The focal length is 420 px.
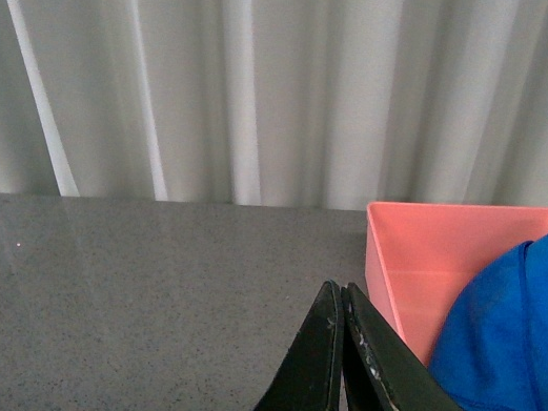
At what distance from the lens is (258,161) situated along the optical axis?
666 millimetres

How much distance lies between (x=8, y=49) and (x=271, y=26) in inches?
16.53

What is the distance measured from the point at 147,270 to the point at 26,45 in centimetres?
36.4

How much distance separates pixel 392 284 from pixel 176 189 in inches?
15.43

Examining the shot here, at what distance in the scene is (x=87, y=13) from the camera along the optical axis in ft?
1.988

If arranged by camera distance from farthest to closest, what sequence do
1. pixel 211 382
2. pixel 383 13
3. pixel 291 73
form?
1. pixel 291 73
2. pixel 383 13
3. pixel 211 382

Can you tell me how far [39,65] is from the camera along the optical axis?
0.619 m

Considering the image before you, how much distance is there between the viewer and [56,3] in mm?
586

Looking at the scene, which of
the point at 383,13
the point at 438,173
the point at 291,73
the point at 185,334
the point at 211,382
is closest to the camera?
the point at 211,382

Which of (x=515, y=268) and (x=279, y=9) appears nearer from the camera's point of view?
(x=515, y=268)

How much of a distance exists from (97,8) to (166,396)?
0.529 m

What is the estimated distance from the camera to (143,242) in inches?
24.88

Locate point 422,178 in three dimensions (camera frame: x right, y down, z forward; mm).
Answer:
(250, -46, 692)

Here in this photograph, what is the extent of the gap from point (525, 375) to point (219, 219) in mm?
471

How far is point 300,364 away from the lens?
0.071 m

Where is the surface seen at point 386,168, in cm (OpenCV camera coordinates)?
(18.3, -6.0, 67.3)

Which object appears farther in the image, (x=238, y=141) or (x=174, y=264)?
(x=238, y=141)

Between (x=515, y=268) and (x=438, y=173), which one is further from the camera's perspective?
(x=438, y=173)

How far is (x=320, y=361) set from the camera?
7.1 centimetres

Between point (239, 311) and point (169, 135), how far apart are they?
1.025 ft

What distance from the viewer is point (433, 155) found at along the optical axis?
65.8cm

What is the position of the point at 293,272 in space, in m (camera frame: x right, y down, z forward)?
(0.027, 0.090, 0.564)

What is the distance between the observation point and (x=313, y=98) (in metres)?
0.635
